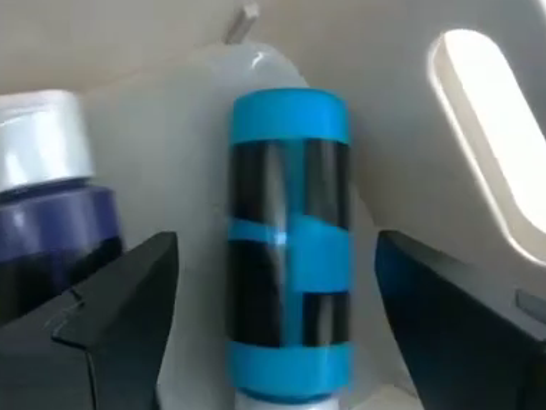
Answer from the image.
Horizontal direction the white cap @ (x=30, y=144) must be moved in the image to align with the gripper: right.
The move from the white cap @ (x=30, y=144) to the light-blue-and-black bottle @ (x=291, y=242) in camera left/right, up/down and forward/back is 0.058 m to the right, 0.022 m down and 0.003 m back.
